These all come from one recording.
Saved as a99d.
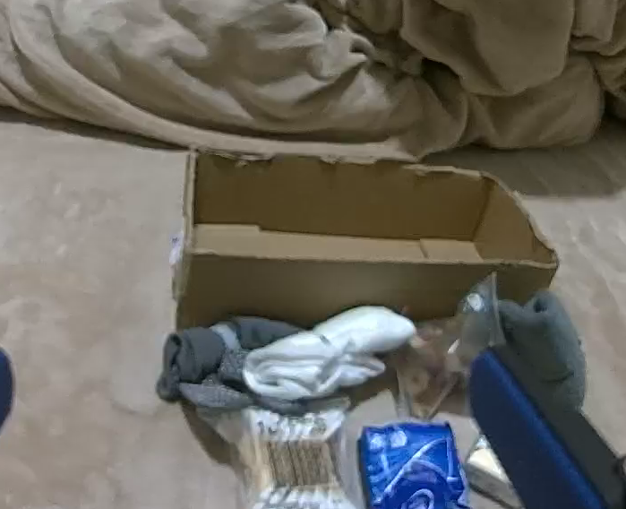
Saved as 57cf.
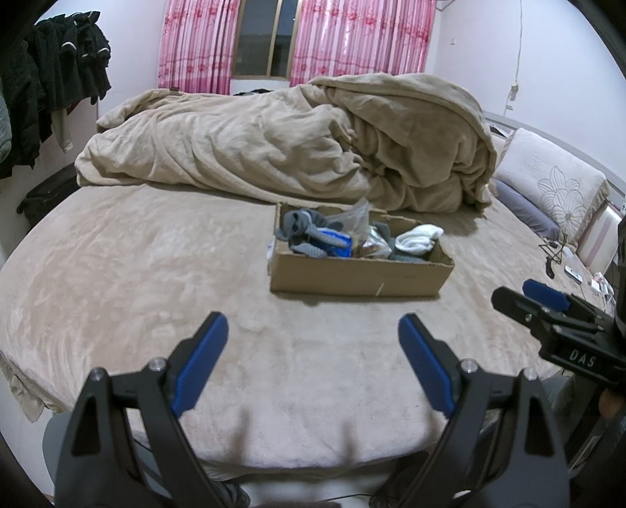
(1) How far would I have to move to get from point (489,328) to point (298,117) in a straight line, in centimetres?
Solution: They're about 54.0 cm apart.
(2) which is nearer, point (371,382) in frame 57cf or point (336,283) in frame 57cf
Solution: It's point (371,382) in frame 57cf.
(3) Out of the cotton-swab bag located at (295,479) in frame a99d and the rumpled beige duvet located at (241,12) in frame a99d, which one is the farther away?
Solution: Probably the rumpled beige duvet.
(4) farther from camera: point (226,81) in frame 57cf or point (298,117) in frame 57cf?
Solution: Point (226,81) in frame 57cf.
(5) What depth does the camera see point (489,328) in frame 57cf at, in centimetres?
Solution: It's roughly 29.0 cm from the lens.
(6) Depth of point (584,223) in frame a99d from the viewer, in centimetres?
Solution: Looks like 54.3 cm.
